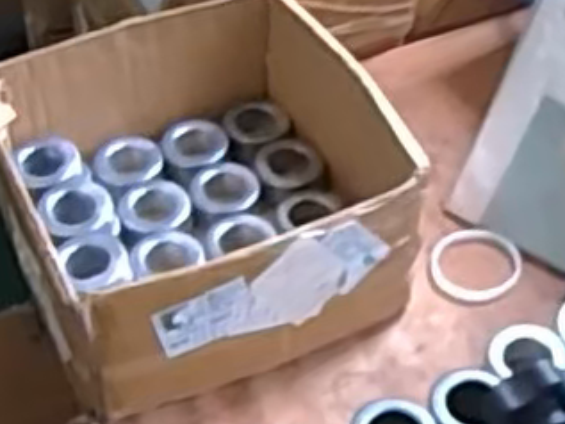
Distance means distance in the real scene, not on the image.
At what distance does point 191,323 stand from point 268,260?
81 mm

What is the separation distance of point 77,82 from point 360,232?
33.7 centimetres

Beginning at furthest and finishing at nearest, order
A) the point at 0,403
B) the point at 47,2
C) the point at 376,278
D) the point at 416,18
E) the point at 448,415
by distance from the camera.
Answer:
the point at 47,2 → the point at 416,18 → the point at 0,403 → the point at 376,278 → the point at 448,415

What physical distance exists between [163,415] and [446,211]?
0.360 metres

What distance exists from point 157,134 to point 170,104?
0.034 metres

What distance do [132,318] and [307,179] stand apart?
0.314 m

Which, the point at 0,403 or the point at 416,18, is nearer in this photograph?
the point at 0,403

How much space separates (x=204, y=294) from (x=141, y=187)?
248 mm

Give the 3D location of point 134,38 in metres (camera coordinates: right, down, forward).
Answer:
(-0.144, -0.169, 1.129)

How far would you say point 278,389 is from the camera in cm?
103.5

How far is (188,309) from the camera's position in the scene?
36.23 inches

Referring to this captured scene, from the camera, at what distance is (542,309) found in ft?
3.549

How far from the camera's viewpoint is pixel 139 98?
1.168 metres

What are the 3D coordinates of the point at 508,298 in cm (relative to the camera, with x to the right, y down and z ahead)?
(21.0, 8.0, 109.5)

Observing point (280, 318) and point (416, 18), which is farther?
point (416, 18)

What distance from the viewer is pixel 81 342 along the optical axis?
0.921m

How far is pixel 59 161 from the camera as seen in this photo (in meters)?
1.126

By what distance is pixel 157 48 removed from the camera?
114.7 centimetres

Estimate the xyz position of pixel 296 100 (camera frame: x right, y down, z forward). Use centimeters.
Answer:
(1.5, -11.6, 121.2)

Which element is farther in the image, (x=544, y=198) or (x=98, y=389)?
(x=544, y=198)

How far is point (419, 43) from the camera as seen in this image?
1.341m

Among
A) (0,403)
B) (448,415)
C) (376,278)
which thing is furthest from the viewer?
(0,403)

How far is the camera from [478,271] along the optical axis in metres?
1.114
